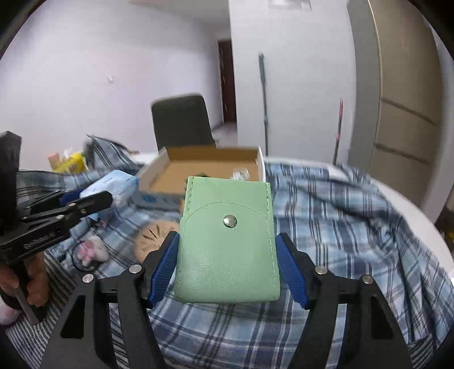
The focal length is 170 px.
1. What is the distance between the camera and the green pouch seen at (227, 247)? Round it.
11 cm.
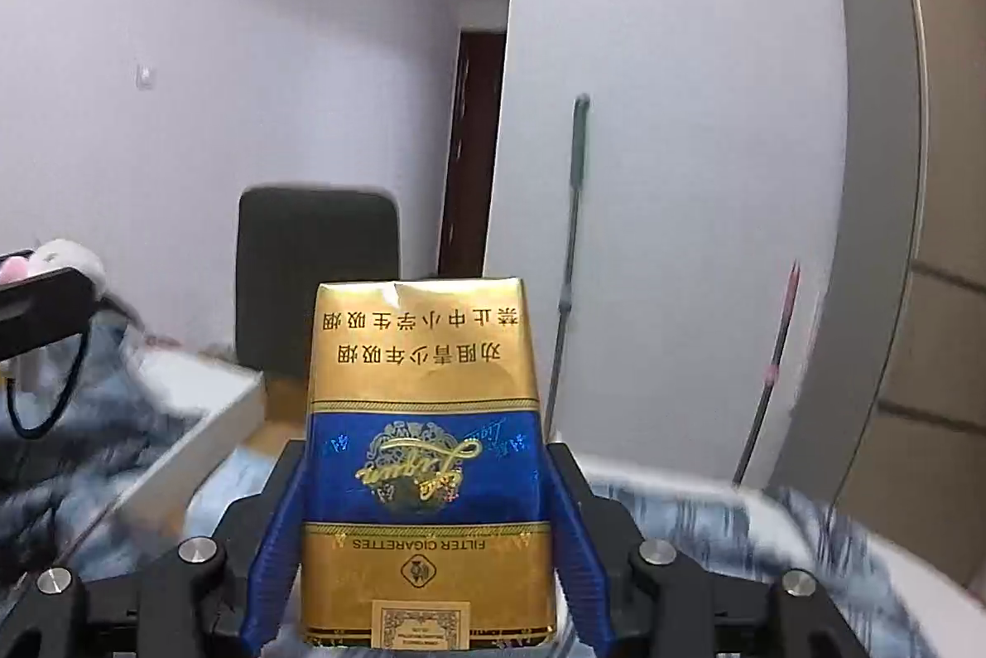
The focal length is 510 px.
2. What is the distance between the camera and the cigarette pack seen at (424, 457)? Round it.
11 cm.
